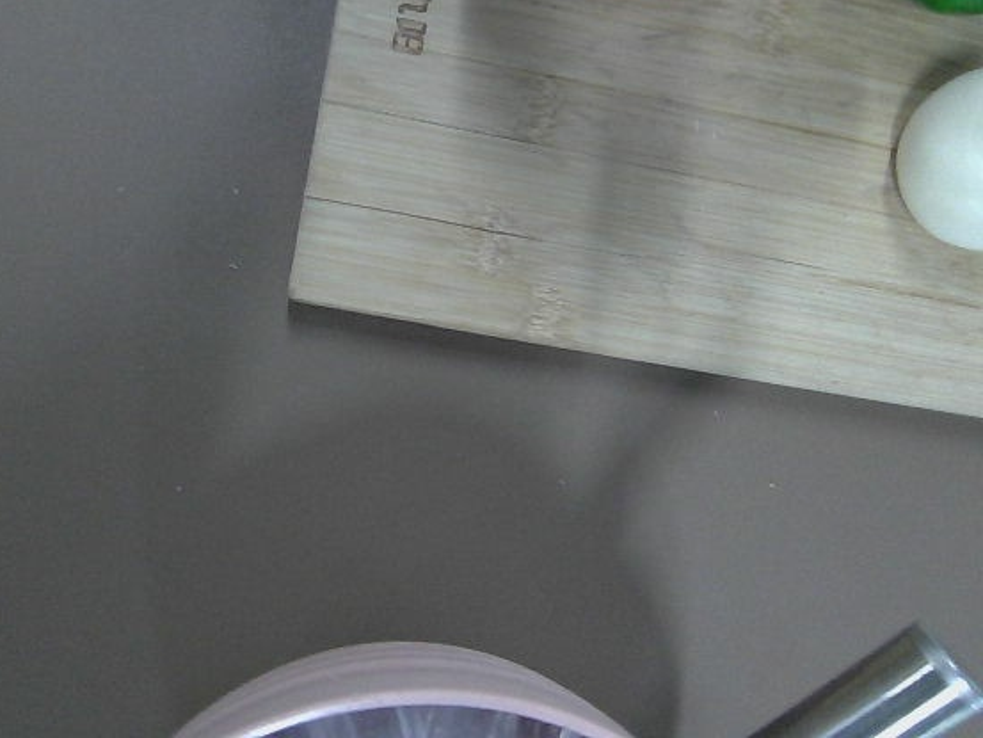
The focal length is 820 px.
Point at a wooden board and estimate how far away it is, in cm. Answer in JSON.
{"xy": [624, 159], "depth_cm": 27.4}
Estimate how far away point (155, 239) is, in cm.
27.3
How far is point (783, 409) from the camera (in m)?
0.295
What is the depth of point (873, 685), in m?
0.175
